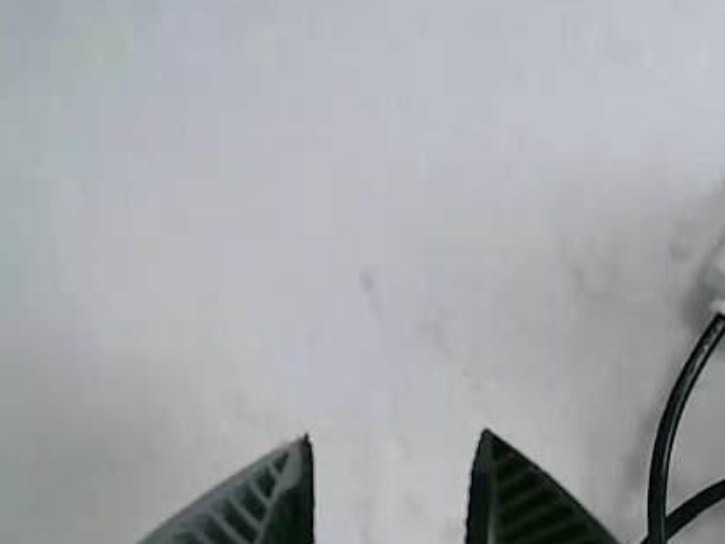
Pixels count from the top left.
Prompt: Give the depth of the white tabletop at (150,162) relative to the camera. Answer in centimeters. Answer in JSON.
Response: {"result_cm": 29.7}

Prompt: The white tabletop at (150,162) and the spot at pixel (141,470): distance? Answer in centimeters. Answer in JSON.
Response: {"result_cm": 11.2}

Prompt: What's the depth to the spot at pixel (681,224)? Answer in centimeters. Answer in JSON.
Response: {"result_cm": 25.8}

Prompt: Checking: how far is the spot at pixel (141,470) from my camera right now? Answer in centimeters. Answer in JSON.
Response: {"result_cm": 27.9}

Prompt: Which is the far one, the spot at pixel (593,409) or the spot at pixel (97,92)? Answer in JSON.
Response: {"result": "spot at pixel (97,92)"}

